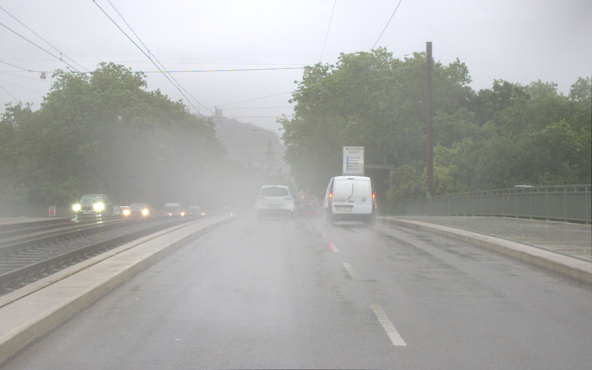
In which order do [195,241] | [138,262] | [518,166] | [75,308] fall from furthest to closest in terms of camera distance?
[518,166], [195,241], [138,262], [75,308]

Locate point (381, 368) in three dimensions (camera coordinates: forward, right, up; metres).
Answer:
(8.52, 0.70, -1.50)

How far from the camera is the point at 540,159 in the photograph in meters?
74.7

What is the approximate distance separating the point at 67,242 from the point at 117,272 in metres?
9.73

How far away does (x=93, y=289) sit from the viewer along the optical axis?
12321 millimetres

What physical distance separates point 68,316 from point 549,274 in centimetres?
947

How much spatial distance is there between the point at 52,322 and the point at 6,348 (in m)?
1.45

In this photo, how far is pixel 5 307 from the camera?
10715 millimetres

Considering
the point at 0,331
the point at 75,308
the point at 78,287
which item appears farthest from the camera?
the point at 78,287

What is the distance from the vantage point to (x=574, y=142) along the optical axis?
76.2 metres

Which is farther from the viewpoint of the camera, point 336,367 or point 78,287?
point 78,287

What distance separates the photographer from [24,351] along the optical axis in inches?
346

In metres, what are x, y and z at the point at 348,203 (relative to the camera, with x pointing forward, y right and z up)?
(36.29, 1.88, -0.75)

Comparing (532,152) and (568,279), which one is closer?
(568,279)

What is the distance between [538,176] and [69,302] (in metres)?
69.4

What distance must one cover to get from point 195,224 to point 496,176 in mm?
49323

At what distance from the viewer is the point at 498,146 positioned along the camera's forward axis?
7934 centimetres

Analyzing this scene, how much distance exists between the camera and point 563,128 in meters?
74.9

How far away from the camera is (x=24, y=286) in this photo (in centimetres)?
1367

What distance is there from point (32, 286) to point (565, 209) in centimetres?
2461

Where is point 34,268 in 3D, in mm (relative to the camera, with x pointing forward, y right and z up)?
(16907, -4149, -1381)

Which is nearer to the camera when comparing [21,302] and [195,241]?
[21,302]

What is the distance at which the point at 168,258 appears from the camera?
733 inches
